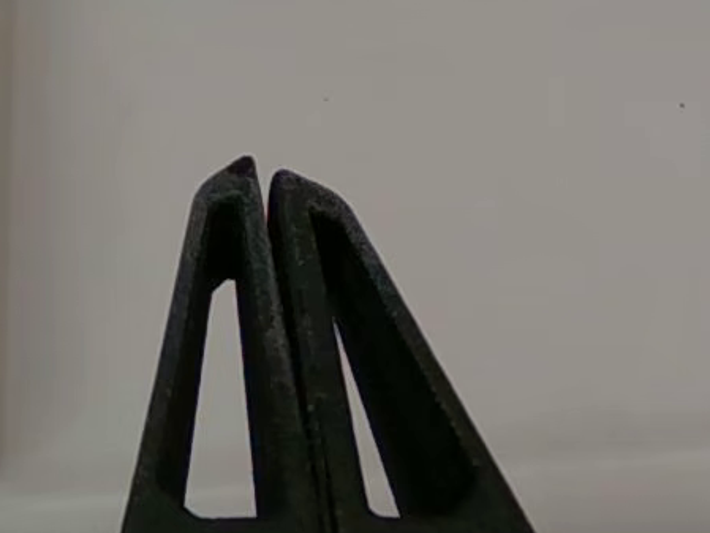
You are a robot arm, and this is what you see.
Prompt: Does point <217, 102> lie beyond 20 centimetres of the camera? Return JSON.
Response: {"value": true}

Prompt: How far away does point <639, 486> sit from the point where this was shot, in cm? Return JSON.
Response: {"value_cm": 25.2}

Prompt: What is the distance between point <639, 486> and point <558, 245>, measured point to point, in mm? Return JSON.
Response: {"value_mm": 69}

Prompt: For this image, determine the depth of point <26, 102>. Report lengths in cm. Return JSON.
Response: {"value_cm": 29.5}

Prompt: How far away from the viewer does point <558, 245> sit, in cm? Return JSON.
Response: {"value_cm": 28.9}

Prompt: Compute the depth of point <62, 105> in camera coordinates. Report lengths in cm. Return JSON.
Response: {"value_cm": 29.5}

